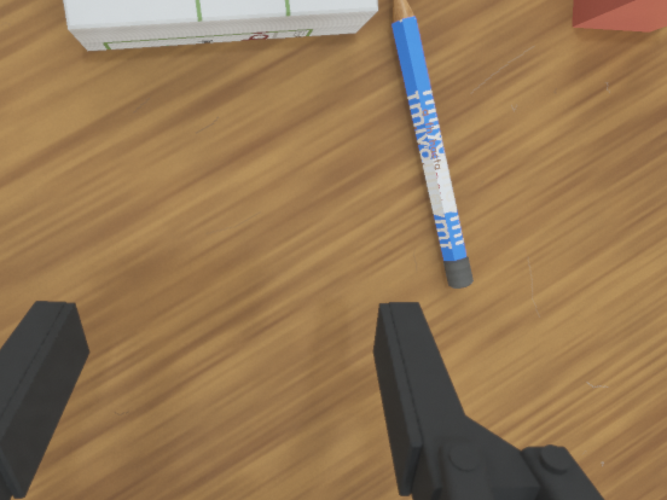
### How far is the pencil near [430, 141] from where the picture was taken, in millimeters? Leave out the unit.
180

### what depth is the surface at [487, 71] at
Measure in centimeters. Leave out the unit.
19.1

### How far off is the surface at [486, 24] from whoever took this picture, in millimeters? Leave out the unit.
189

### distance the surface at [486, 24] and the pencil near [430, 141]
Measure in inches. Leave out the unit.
2.0

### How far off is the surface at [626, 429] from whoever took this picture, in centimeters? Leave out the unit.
22.7

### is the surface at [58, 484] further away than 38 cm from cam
No

